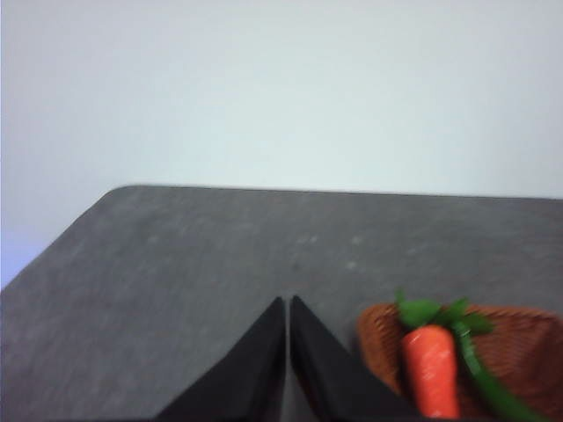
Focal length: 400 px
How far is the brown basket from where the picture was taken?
0.375 m
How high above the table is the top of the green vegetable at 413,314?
0.073 m
